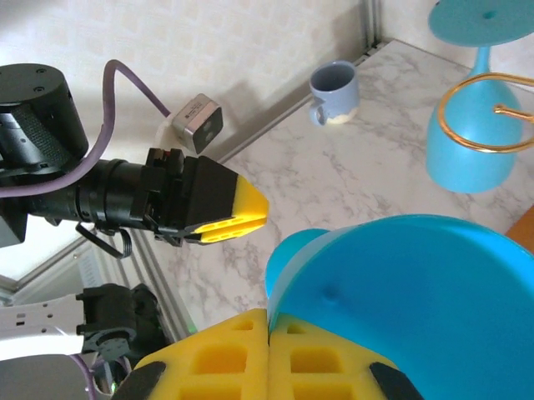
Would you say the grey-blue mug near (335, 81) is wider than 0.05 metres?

yep

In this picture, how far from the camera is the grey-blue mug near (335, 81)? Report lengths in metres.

0.648

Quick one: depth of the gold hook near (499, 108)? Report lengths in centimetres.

18.1

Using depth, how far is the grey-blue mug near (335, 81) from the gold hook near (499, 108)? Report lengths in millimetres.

504

